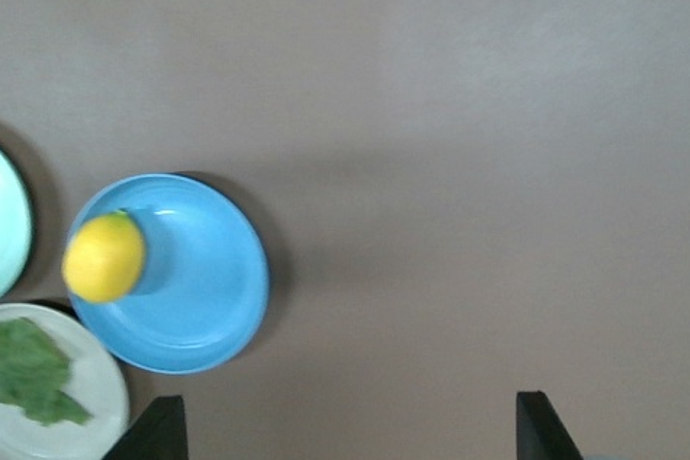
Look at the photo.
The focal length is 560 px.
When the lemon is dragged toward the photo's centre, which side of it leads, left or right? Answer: right
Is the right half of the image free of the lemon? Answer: yes
